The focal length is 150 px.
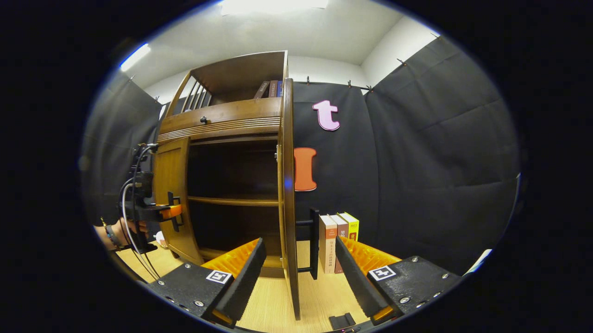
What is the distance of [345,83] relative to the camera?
3.625 feet

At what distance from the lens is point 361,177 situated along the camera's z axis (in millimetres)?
962

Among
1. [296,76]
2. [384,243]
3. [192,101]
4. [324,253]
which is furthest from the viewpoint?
[296,76]

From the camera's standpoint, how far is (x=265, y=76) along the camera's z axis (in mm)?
728

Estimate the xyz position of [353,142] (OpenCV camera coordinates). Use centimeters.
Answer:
(40.3, -22.7, 99.2)

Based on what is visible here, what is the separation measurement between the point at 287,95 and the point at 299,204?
85.6 centimetres

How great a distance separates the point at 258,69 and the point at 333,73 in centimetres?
135.9

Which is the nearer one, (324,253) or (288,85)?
(288,85)

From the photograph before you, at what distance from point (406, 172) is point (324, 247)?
70.1cm

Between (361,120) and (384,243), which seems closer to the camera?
(384,243)

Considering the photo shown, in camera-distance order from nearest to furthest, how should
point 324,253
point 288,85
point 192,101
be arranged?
1. point 288,85
2. point 324,253
3. point 192,101

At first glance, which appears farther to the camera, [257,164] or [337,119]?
[337,119]

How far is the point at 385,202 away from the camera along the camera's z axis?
0.887 meters

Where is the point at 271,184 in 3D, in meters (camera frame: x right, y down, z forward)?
(-0.133, 0.086, 0.758)

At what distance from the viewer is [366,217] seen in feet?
3.039

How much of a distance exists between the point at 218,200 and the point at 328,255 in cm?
47.3

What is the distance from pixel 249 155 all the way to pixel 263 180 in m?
0.175

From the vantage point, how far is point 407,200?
28.23 inches

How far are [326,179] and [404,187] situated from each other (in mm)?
527

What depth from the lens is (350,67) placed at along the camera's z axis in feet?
5.100

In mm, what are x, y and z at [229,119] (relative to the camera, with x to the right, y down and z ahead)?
(-241, -204, 456)

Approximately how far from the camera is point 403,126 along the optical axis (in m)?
0.753

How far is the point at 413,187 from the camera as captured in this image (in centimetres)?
68.2
